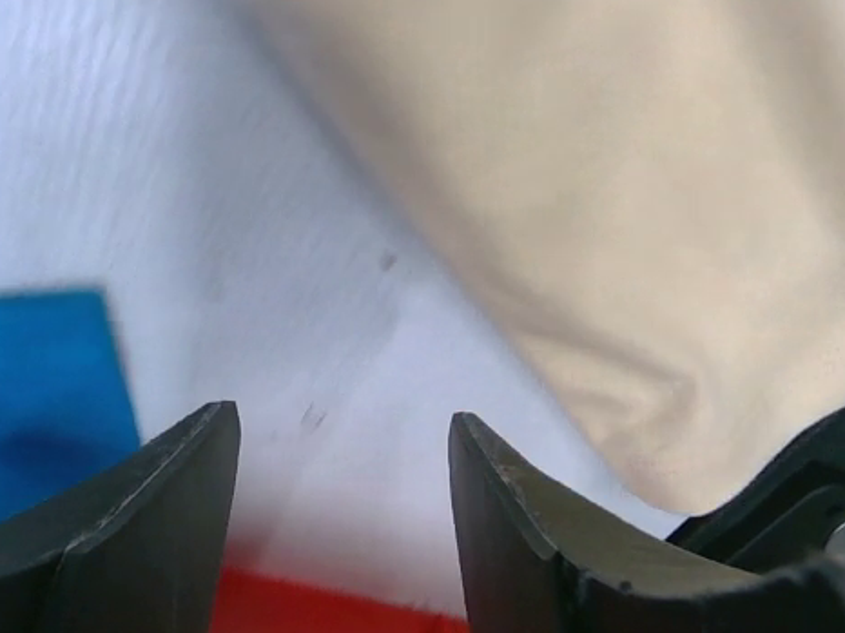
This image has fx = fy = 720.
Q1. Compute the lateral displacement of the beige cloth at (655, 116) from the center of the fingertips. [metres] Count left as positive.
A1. -0.067

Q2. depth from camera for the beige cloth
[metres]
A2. 0.152

